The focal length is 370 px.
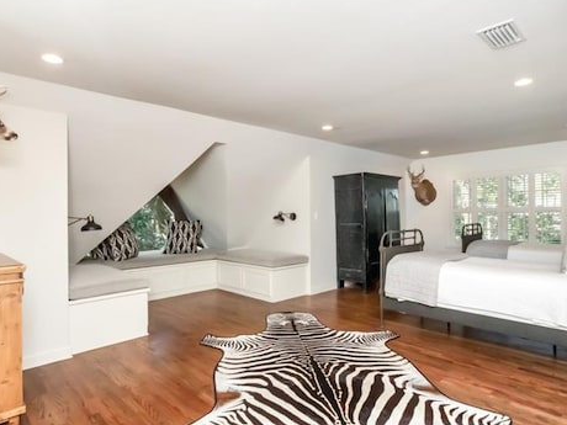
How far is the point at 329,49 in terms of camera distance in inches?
102

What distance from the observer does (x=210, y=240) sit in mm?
6705

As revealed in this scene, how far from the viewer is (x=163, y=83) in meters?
3.16

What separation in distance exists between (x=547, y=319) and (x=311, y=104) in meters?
2.81

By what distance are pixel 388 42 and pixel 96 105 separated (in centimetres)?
269

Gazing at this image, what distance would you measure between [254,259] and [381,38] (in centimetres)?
372

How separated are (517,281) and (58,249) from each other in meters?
3.88

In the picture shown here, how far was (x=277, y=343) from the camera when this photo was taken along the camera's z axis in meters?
3.53

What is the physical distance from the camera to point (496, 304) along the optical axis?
125 inches

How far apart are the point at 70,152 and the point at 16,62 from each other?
3.86 feet

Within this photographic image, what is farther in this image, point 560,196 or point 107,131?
point 560,196

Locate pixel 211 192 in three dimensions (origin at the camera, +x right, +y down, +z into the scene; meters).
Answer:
(-1.14, -0.31, 5.70)

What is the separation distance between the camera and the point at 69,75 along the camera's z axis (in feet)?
9.71

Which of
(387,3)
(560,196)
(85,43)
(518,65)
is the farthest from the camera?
(560,196)

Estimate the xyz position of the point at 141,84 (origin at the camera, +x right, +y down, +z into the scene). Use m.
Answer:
(-1.26, -1.13, 3.18)

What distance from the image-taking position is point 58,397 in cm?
246

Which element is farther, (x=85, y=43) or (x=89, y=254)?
(x=89, y=254)

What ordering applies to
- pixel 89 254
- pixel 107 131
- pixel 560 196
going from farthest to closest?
pixel 560 196
pixel 89 254
pixel 107 131

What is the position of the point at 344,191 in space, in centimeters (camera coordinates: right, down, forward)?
(98, -34, 599)

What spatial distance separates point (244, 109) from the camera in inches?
158

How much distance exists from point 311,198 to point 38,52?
3.96 meters

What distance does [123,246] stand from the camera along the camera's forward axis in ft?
18.2

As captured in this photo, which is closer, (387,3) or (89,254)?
(387,3)
